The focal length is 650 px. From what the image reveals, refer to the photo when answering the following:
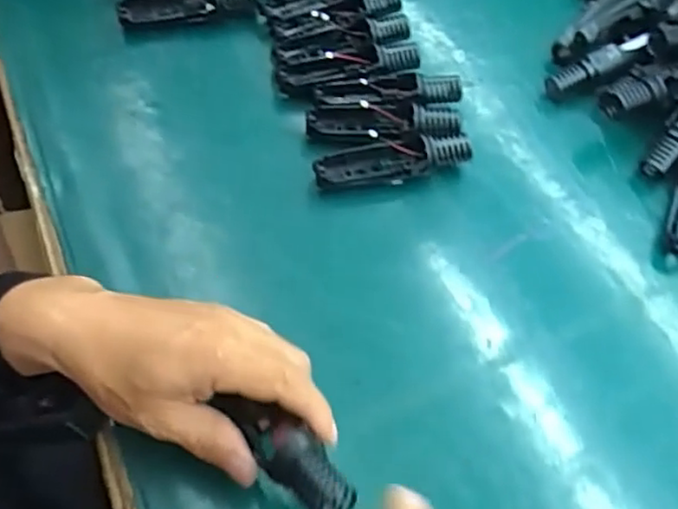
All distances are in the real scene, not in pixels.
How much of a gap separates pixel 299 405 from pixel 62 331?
5.00 inches

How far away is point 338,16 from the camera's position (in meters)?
0.569

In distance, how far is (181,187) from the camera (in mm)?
503

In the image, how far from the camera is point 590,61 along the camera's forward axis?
0.541 m

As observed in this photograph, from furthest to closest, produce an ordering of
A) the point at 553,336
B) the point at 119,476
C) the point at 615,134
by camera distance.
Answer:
the point at 615,134 > the point at 553,336 > the point at 119,476

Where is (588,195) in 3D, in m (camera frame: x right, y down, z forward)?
(0.202, -0.048, 0.519)

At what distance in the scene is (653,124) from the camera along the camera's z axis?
54.1 cm

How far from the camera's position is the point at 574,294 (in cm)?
45.6

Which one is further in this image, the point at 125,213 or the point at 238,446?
the point at 125,213

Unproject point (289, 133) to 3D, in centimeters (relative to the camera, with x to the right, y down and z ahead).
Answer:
(-4.0, -9.9, 52.7)

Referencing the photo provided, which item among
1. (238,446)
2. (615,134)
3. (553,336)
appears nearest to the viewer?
(238,446)

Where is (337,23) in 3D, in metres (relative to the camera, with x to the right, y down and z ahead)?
(-0.002, -0.204, 0.563)

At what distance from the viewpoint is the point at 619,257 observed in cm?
48.5

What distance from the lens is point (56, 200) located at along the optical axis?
48.6 cm

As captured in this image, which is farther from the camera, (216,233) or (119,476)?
(216,233)

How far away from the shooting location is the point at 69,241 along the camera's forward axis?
0.479 m

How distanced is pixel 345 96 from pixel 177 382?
0.947 feet

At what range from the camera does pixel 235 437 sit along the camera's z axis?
1.145ft

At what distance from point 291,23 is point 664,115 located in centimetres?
33.2

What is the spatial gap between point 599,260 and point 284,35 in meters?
0.326

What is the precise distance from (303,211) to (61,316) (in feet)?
0.664

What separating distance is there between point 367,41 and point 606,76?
21.2 cm

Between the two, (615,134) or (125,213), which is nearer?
(125,213)
